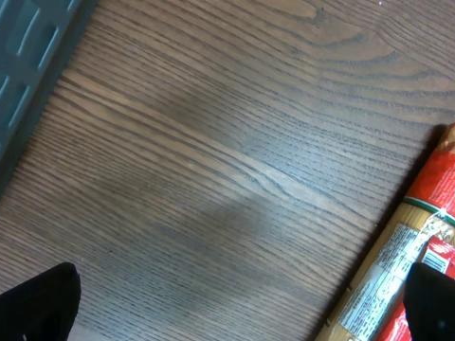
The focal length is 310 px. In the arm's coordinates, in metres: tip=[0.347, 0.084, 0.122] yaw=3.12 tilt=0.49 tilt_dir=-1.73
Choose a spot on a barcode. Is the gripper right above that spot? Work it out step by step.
Barcode: at (439, 260)
Spot straight below the gripper: (222, 222)
Error right in the picture ≈ 0.138 m
Error up in the picture ≈ -0.020 m
Picture right, in the arm's axes = (cos(yaw), sin(yaw)) = (cos(3.12), sin(3.12)) = (-1.000, 0.022)
Picture up, in the arm's axes = (-sin(yaw), cos(yaw)) = (-0.022, -1.000)
Move = error right × picture right + error up × picture up = 0.138 × (-1.000, 0.022) + (-0.020) × (-0.022, -1.000) = (-0.138, 0.023) m
New position = tip + move = (0.347, 0.084) + (-0.138, 0.023) = (0.209, 0.107) m
Distance to move = √((-0.138)² + 0.023²) = 0.140 m
Lined up (within 0.02 m)? 0.140 ≥ 0.02, so no
